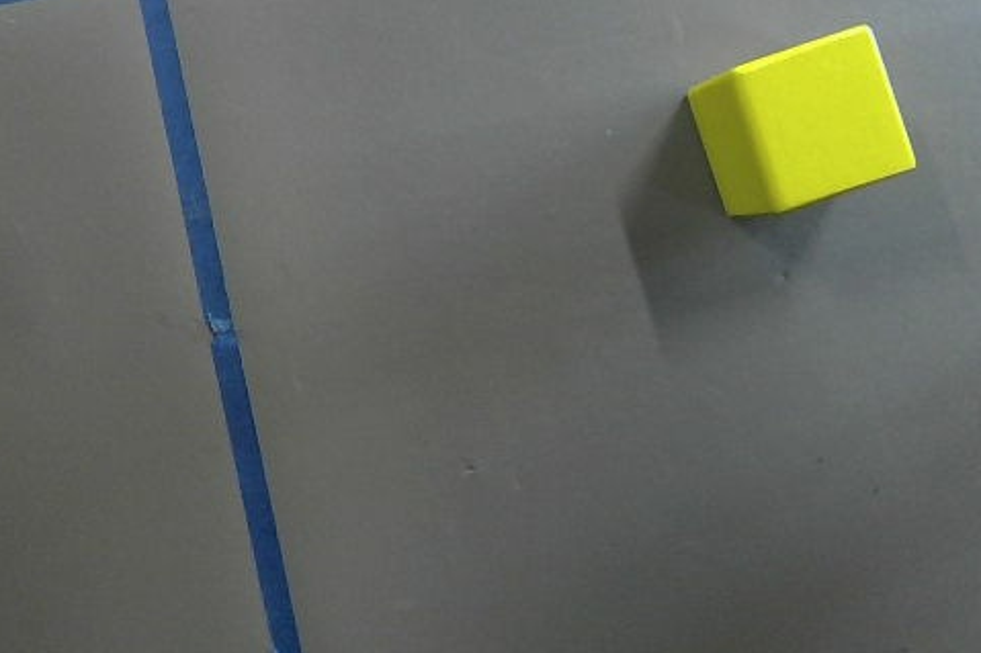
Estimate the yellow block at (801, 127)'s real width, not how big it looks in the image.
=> 2.5 inches
